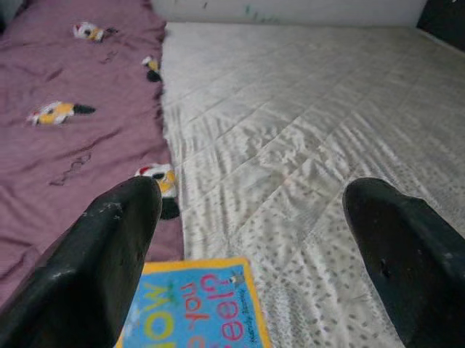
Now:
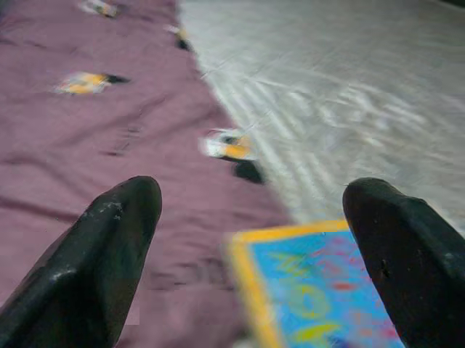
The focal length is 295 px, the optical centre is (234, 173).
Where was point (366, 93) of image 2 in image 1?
[305, 133]
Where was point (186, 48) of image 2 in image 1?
[153, 79]
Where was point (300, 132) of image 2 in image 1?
[227, 170]
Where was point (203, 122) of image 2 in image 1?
[140, 157]
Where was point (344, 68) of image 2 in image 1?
[296, 105]
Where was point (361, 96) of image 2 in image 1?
[299, 135]
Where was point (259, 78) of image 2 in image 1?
[213, 112]
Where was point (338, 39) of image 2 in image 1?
[304, 72]
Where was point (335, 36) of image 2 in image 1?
[303, 69]
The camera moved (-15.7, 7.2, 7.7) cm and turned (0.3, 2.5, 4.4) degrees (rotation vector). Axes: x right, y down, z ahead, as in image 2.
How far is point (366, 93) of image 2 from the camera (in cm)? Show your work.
In image 1: (305, 133)
Lens distortion: small
Corrected for the turn = (305, 133) rotated by (-0.3, -2.5, -4.4) degrees = (288, 130)
Parallax in x = 288 − 366 = -78 px
Pixels from centre = 288 − 234 = 54 px
Depth = (focal length × move right − pixels from centre × move ahead) / parallax = (295 × (-15.7) − 54 × 7.7) / (-78) = (-4631.5 − 415.8) / (-78) = -5047.3 / (-78) = 64.7 cm
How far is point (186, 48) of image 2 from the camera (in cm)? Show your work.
In image 1: (153, 79)
Lens distortion: small
Corrected for the turn = (153, 79) rotated by (-0.3, -2.5, -4.4) degrees = (132, 86)
Parallax in x = 132 − 186 = -54 px
Pixels from centre = 132 − 234 = -102 px
Depth = (focal length × move right − pixels from centre × move ahead) / parallax = (295 × (-15.7) − (-102) × 7.7) / (-54) = (-4631.5 − (-785.4)) / (-54) = -3846.1 / (-54) = 71.2 cm
